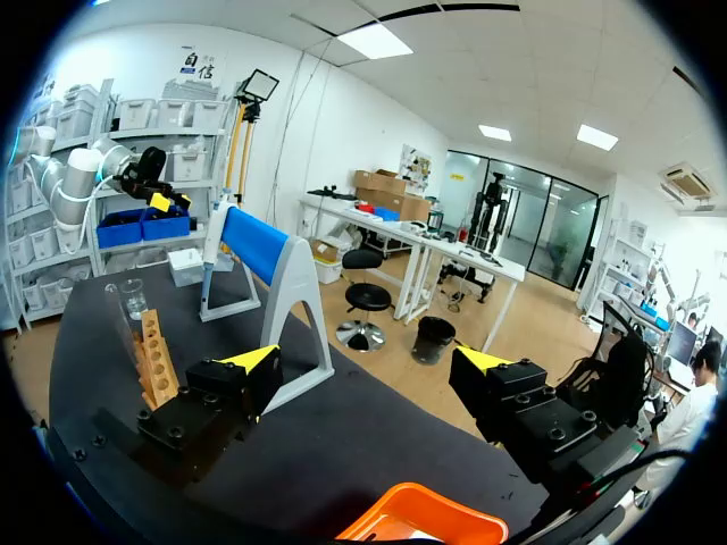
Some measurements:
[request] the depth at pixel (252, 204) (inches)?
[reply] 94.2 inches
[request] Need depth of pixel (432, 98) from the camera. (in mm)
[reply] 2971 millimeters
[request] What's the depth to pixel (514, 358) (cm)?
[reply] 170.0 centimeters
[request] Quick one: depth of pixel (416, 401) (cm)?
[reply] 123.6 centimeters
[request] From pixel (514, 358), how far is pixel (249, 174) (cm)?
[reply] 315.8 centimeters
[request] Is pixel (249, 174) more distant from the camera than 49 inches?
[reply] yep
